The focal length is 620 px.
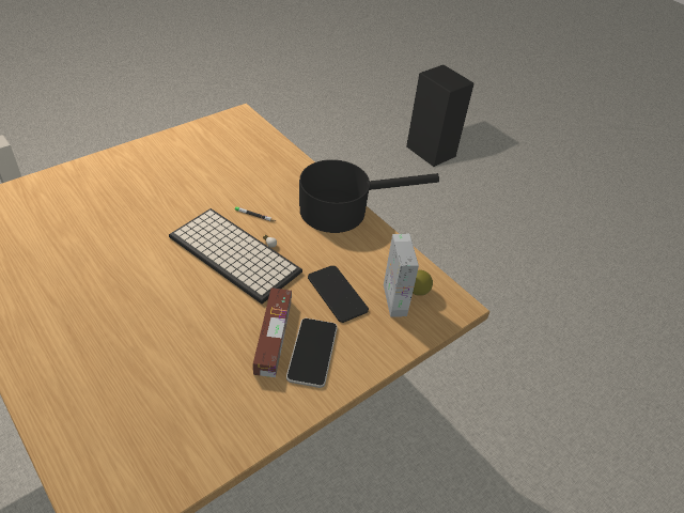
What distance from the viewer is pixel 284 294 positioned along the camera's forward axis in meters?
1.309

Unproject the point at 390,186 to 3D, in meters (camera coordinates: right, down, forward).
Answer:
(0.117, -0.169, 1.505)

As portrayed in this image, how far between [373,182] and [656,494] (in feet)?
4.553

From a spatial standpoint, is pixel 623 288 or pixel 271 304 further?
pixel 623 288

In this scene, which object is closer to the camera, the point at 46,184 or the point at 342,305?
the point at 342,305

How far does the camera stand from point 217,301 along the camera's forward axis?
1.329m

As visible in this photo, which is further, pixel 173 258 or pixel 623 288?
pixel 623 288

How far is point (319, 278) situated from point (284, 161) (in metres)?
0.446

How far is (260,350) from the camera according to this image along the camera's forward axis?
3.949 ft

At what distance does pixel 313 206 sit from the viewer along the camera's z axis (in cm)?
146.7

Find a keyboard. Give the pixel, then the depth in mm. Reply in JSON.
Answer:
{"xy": [235, 254], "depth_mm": 1408}

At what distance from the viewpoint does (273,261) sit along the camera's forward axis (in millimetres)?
1403

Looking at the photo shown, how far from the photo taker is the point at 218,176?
1.628 metres

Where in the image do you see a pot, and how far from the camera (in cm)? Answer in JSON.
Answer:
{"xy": [340, 189], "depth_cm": 161.7}

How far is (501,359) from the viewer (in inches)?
90.57

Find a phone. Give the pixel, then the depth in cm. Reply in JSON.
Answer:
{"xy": [312, 353], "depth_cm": 124.3}

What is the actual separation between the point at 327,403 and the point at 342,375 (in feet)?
0.229

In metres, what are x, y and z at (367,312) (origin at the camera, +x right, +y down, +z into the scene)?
(0.054, 0.120, 1.336)

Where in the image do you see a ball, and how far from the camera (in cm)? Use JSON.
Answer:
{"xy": [422, 283], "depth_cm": 134.5}

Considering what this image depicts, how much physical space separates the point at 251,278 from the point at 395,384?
99.9 centimetres

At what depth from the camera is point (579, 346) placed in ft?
7.778
